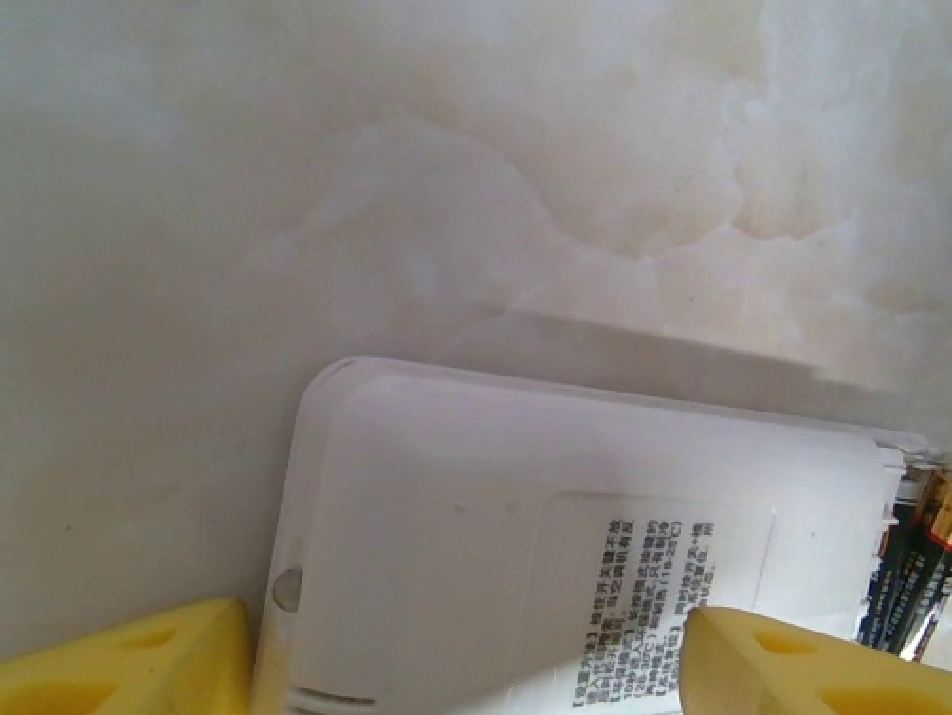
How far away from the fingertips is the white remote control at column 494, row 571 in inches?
0.5 in.
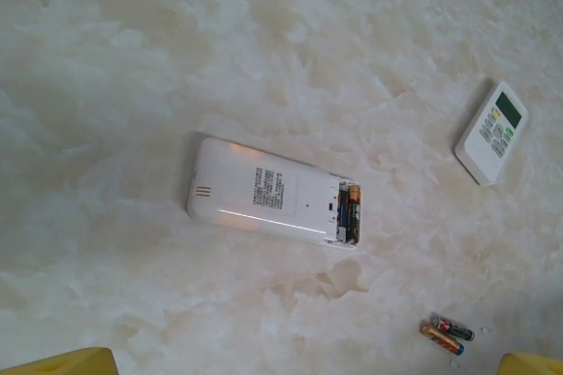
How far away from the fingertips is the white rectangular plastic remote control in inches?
6.7 in.
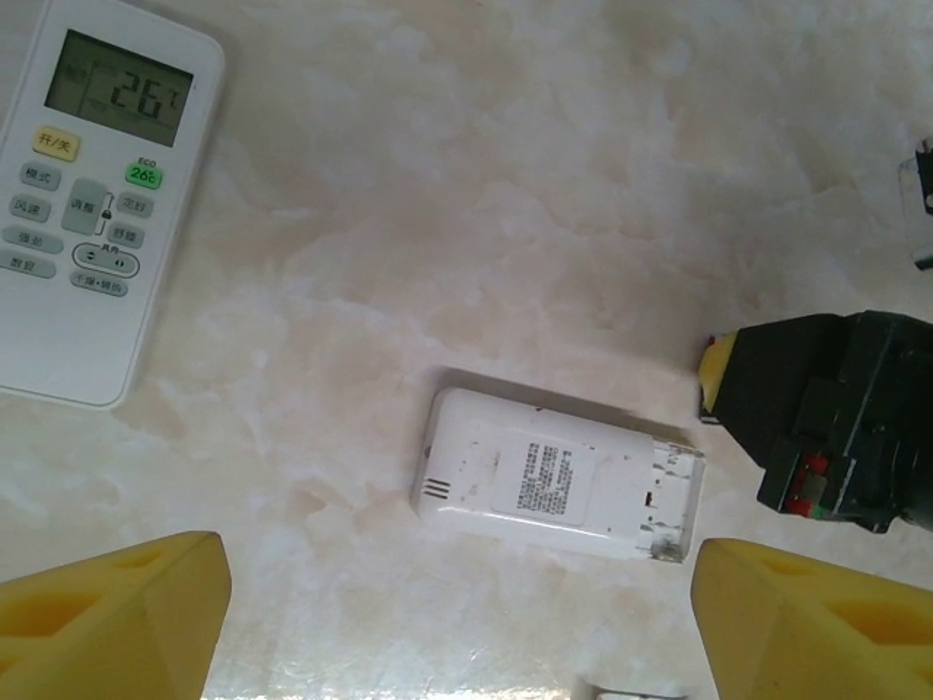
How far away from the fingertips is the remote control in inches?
5.4 in.
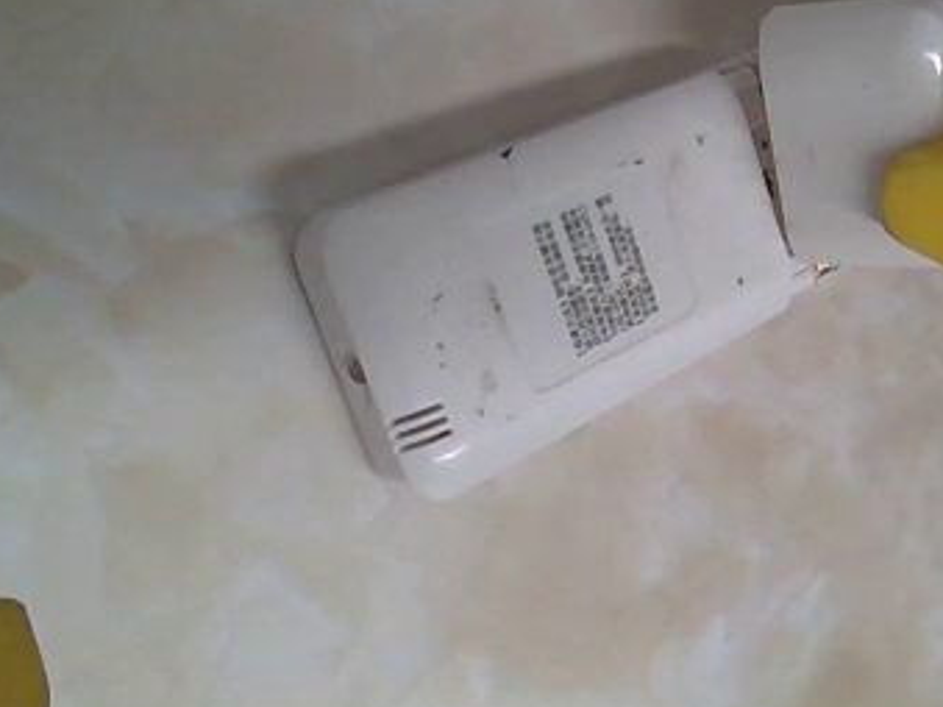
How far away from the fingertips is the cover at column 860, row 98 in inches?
5.5 in.
